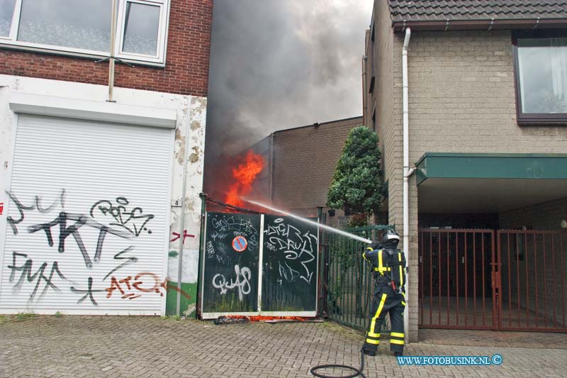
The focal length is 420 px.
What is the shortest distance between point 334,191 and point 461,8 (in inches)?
158

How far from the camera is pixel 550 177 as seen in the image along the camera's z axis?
6102mm

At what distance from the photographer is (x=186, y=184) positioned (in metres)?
7.83

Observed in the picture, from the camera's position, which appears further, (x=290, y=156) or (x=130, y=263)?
(x=290, y=156)

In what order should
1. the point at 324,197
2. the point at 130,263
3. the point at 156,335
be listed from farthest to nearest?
the point at 324,197 > the point at 130,263 > the point at 156,335

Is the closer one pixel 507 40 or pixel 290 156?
pixel 507 40

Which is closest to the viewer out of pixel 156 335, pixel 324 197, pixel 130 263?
pixel 156 335

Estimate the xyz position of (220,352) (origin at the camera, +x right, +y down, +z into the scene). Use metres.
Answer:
(-0.83, 2.15, 5.56)

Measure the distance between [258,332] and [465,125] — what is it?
15.7ft

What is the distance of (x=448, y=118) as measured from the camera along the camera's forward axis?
23.0ft

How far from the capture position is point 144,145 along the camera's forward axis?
7852mm

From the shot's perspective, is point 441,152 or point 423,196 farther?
point 423,196

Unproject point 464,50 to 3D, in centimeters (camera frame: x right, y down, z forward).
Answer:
(308, -235, 717)

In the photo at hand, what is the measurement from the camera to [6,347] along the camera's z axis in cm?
541

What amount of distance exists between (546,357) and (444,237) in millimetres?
6154

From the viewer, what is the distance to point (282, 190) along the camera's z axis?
1872cm

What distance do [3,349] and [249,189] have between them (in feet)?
40.3

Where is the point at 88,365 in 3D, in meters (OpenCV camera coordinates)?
(-2.22, 2.01, 4.81)

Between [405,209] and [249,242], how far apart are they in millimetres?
2846

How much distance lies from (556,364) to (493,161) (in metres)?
2.82

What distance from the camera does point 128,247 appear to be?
298 inches

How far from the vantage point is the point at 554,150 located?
22.4 feet

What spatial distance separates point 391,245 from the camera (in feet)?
19.4
